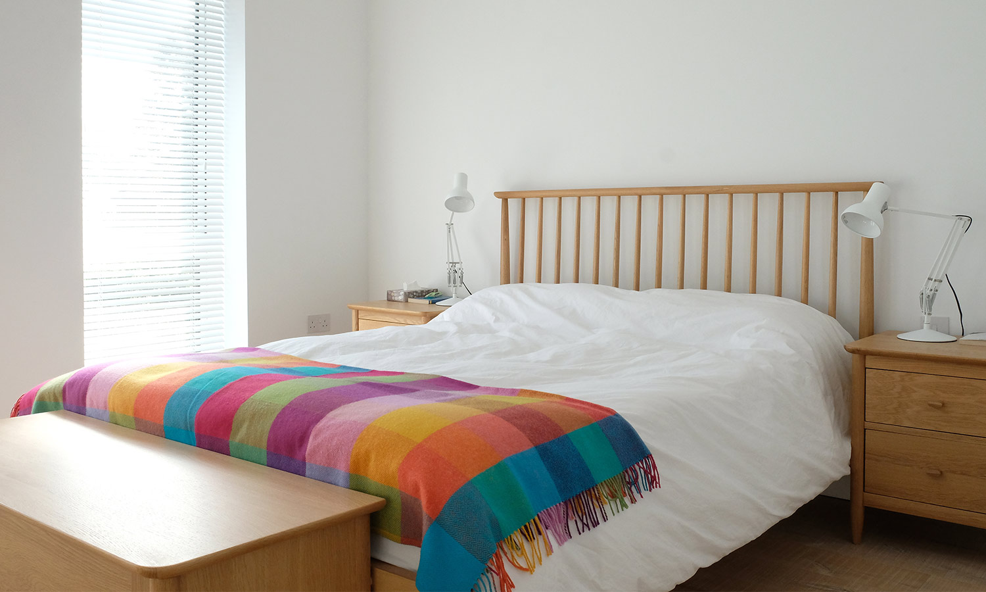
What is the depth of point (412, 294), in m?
3.784
